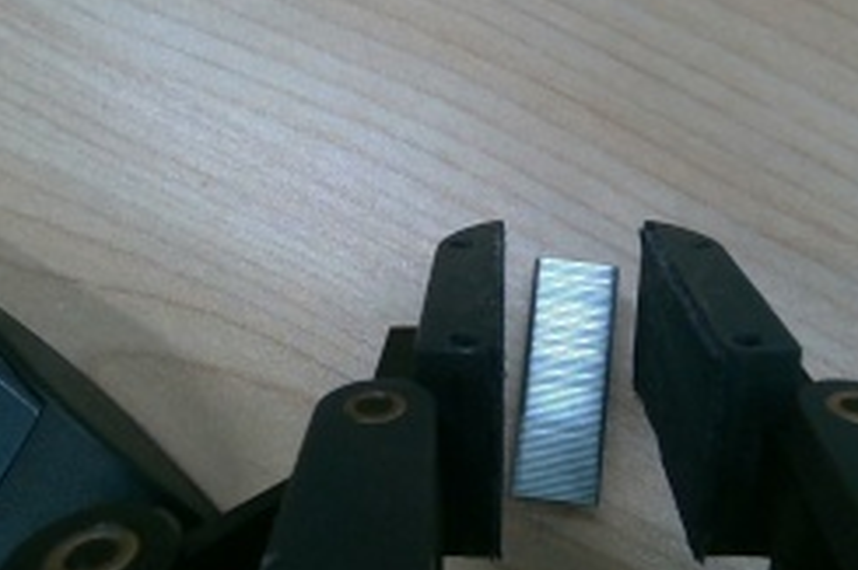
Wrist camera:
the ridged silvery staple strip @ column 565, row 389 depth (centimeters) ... 11.0
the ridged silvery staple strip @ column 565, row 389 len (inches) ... 1.3
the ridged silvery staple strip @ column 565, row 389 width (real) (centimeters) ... 1.1
